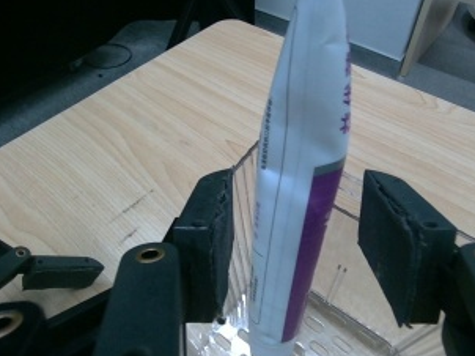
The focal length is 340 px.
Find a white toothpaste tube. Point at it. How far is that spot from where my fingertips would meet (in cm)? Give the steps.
Where the fingertips would meet: at (295, 194), depth ≈ 11.2 cm
White toothpaste tube: at (302, 148), depth ≈ 12.9 cm
Ahead = object depth − fingertip depth = 12.9 − 11.2 = 1.7 cm
Right of the fingertips ≈ 0.4 cm
Down from the fingertips ≈ -1.6 cm
Total distance = √(ahead² + right² + down²) = √(1.7² + 0.4² + (-1.6)²) = 2.4 cm
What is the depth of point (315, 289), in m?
0.215
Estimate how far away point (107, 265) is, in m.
0.239
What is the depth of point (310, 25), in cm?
10.3
